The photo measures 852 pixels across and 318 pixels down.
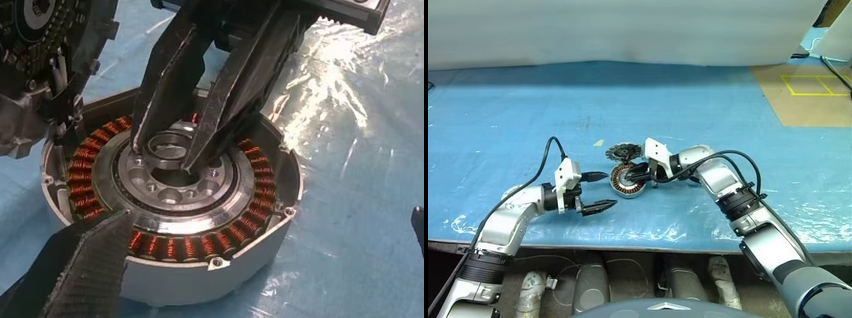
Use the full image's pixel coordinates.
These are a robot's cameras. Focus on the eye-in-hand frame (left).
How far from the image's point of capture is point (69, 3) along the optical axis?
13.0cm

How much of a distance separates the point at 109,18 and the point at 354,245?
0.127m

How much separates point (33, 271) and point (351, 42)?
11.71 inches

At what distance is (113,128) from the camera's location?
0.521 ft

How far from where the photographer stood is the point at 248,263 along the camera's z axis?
12.7 centimetres

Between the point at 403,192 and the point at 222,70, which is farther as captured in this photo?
the point at 403,192

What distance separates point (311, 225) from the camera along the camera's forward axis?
0.547ft

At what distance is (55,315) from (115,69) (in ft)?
0.636

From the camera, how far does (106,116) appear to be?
0.165m

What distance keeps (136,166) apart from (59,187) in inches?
1.00

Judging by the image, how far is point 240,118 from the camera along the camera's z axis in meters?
0.146

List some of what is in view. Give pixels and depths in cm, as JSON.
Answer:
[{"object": "dark circuit board", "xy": [47, 1], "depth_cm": 12.0}]

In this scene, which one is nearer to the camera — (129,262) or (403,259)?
(129,262)

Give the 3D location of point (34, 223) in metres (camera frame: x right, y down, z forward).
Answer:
(-0.066, 0.024, 0.155)

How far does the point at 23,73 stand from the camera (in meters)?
0.119

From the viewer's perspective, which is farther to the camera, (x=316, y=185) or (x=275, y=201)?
(x=316, y=185)

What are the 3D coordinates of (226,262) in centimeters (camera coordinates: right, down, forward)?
(0.5, 3.0, 11.9)

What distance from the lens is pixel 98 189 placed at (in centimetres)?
13.4
